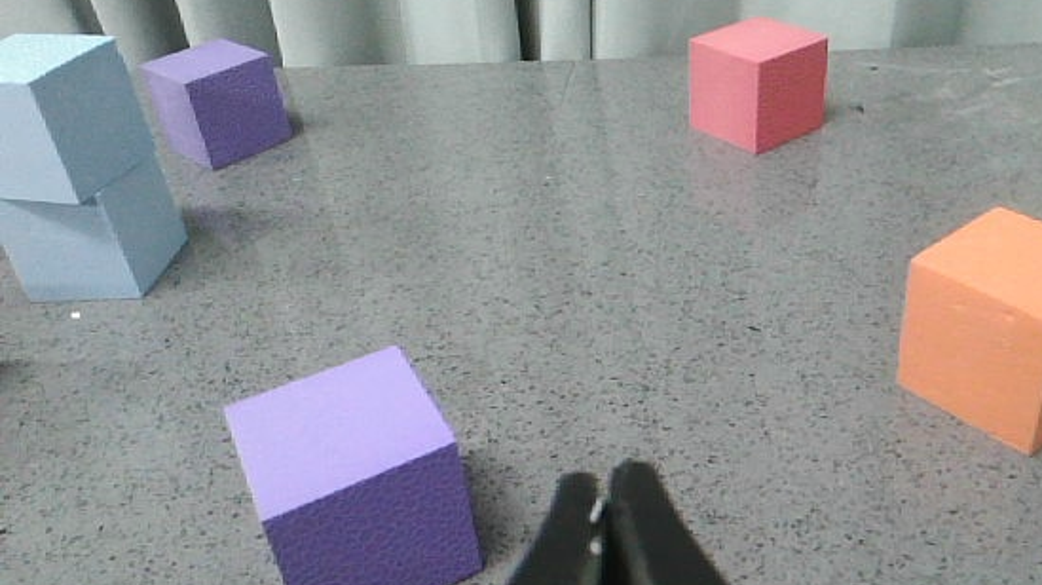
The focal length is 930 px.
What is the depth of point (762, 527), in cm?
33.3
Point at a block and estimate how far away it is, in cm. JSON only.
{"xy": [1018, 304], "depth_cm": 33.2}
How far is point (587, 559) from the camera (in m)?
0.091
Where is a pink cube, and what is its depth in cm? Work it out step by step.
Position in the image: (756, 67)
Edges: (691, 85), (824, 85)
Size in pixels = 824 - 691 = 133 px
Real size ≈ 8.3 cm
Distance from the camera = focal length × real size / size in pixels = 930 × 8.3 / 133 = 58.0 cm
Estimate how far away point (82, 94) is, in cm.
43.7
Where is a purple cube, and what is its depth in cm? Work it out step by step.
Position in the image: (217, 97)
Edges: (161, 122), (276, 84)
Size in pixels = √((276 - 161)² + (122 - 84)²) = 121 px
Real size ≈ 7.9 cm
Distance from the camera = focal length × real size / size in pixels = 930 × 7.9 / 121 = 60.7 cm
